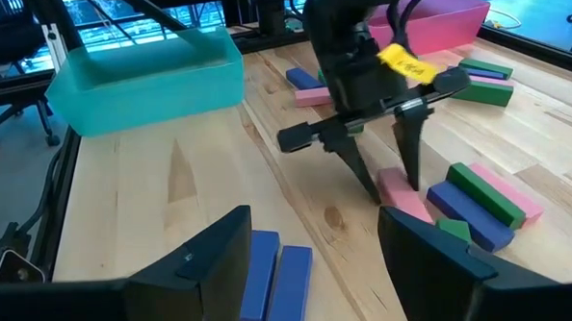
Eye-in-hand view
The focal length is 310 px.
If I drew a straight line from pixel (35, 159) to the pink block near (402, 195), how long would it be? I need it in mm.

Roughly 2224 mm.

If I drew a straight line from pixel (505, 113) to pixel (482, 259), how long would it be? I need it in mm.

Roughly 427 mm.

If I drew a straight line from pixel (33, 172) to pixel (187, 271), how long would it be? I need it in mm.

Roughly 2182 mm.

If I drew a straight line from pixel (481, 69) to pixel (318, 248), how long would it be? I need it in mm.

Roughly 413 mm.

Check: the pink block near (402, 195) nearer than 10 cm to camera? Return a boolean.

False

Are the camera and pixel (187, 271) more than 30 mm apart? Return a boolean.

True

